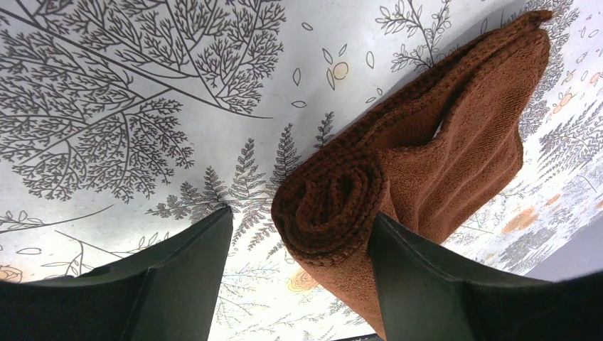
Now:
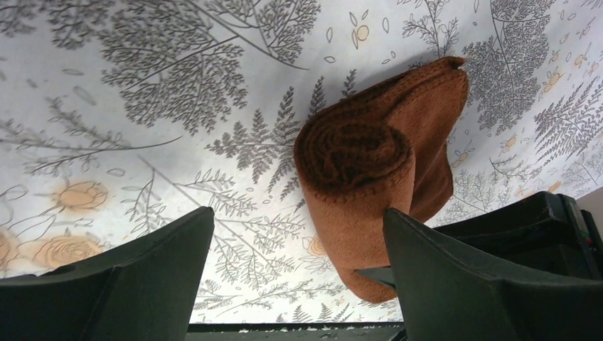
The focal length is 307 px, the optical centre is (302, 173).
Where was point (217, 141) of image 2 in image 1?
[161, 205]
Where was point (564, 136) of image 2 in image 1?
[569, 153]
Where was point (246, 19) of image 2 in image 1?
[180, 68]
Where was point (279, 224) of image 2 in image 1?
[248, 272]
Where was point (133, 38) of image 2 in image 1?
[15, 104]
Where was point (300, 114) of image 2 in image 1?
[265, 166]
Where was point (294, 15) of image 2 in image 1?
[247, 57]
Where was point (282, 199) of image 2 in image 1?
[250, 249]
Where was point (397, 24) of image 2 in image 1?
[384, 57]
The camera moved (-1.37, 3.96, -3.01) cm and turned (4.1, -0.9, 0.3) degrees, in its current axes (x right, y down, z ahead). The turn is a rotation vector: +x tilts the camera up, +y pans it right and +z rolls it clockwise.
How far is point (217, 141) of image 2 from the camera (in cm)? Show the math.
Match in image 1: (161, 205)
Lens distortion: small
Without the rotation = (161, 205) rotated by (-4.1, 0.9, -0.3) degrees = (166, 228)
Parallax in y = 228 − 141 = 87 px
Pixels from centre = 228 − 173 = 55 px
Depth = (focal length × move down − pixels from centre × move ahead) / parallax = (307 × 3.96 − 55 × (-3.01)) / 87 = (1215.72 − (-165.55)) / 87 = 1381.27 / 87 = 15.9 cm
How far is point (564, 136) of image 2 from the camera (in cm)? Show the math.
Match in image 1: (569, 153)
Lens distortion: small
Without the rotation = (569, 153) rotated by (-4.1, 0.9, -0.3) degrees = (577, 173)
Parallax in y = 173 − 136 = 37 px
Pixels from centre = 173 − 173 = 0 px
Depth = (focal length × move down − pixels from centre × move ahead) / parallax = (307 × 3.96 − 0 × (-3.01)) / 37 = (1215.72 − 0) / 37 = 1215.72 / 37 = 32.9 cm
